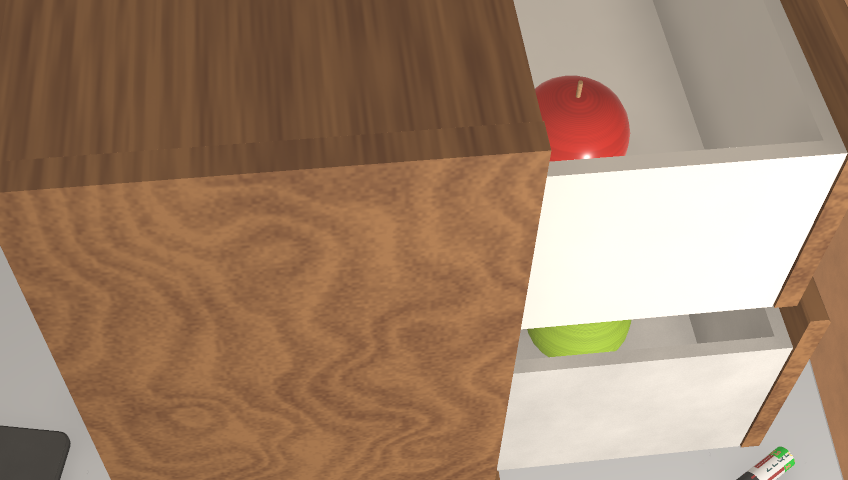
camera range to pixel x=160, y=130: 16.7 inches.
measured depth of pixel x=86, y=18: 18.1 inches.
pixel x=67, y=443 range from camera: 35.3 inches.
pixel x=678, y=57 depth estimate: 26.5 inches.
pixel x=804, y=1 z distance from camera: 20.3 inches.
